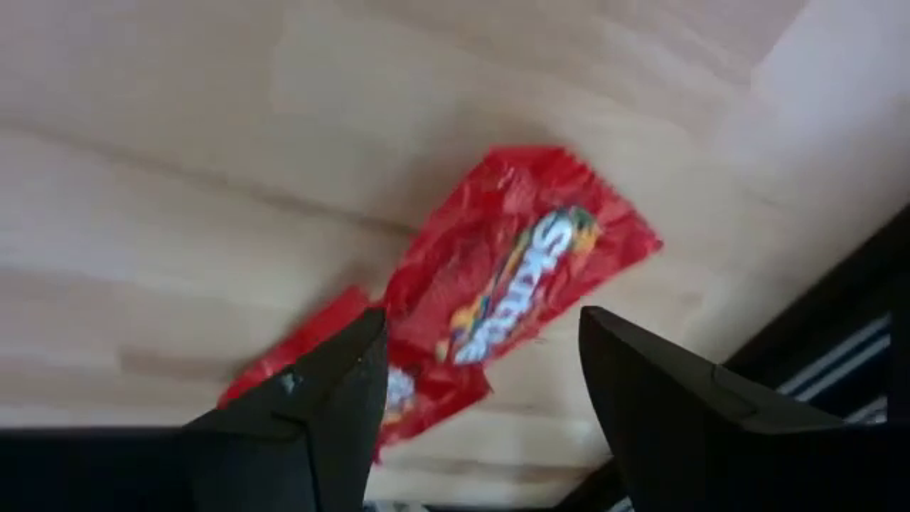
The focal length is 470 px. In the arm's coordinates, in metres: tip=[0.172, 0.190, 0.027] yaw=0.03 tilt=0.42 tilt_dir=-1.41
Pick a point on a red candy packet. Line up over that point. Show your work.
Red candy packet: pixel (532, 233)
Where the gripper would land: (491, 286)
Gap right in the picture: about 0.010 m
Gap up in the picture: about 0.014 m
Picture right, in the arm's axes = (cos(yaw), sin(yaw)) = (cos(0.03), sin(0.03)) = (1.000, 0.030)
Picture up, in the arm's axes = (-sin(yaw), cos(yaw)) = (-0.030, 1.000)
Move = gap right * picture right + gap up * picture up = 0.010 * (1.000, 0.030) + 0.014 * (-0.030, 1.000) = (0.010, 0.014) m
New position = tip + move = (0.172, 0.190) + (0.010, 0.014) = (0.182, 0.204) m
Length of the move = sqrt(0.010^2 + 0.014^2) = 0.017 m
Already lined up (within 0.02 m)? 0.017 < 0.02, so yes
